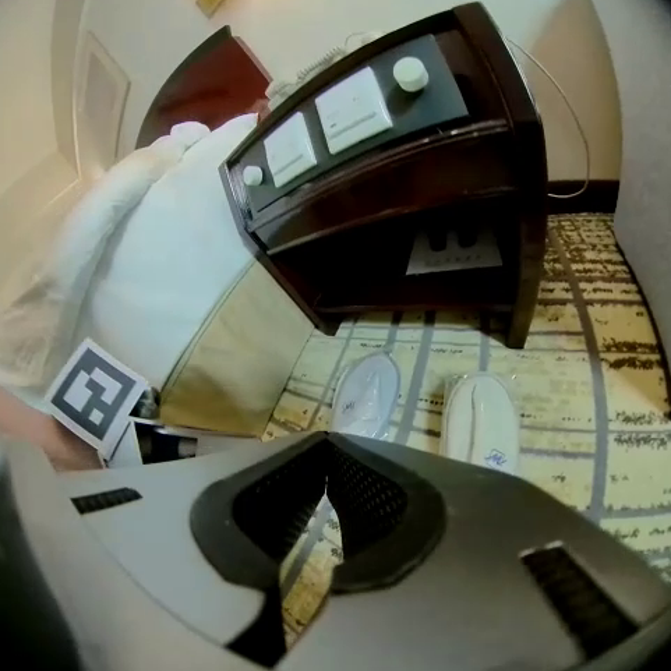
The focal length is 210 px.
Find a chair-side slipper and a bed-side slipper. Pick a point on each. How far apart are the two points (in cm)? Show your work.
Chair-side slipper: pixel (480, 415), depth ≈ 25.7 cm
Bed-side slipper: pixel (364, 392), depth ≈ 37.8 cm
Gap in the image plane ≈ 15.7 cm
Depth gap = 37.8 - 25.7 = 12.1 cm
Distance = sqrt(gap in the image plane^2 + depth gap^2) = sqrt(15.7^2 + 12.1^2) = 19.8 cm
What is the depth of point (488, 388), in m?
0.271
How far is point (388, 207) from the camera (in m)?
0.253
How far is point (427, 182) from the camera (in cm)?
20.5
